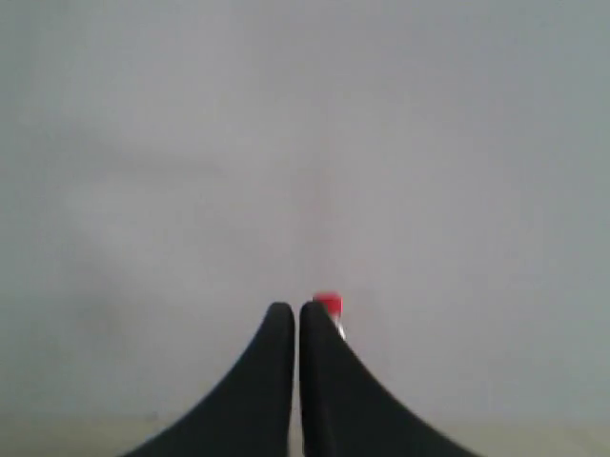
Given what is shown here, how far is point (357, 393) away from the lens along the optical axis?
0.076 metres

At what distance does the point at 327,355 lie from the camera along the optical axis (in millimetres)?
90

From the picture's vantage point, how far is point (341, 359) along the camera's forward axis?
88 mm

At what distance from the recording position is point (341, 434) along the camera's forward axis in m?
0.065
